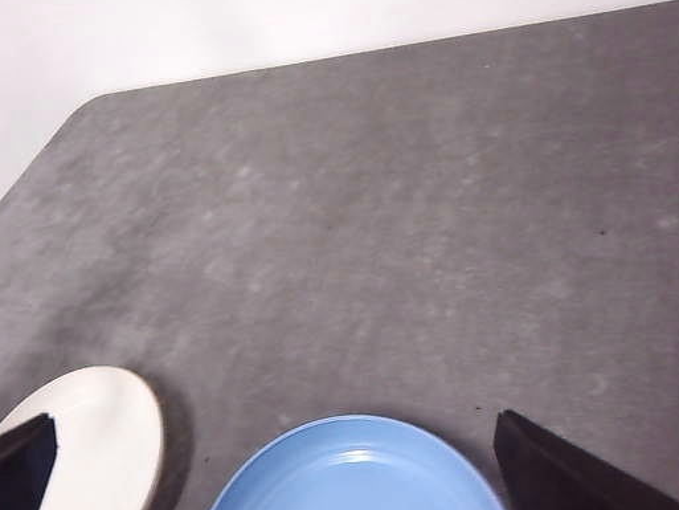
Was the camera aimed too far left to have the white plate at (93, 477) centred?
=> no
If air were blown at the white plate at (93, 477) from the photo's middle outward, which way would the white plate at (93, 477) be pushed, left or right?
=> left
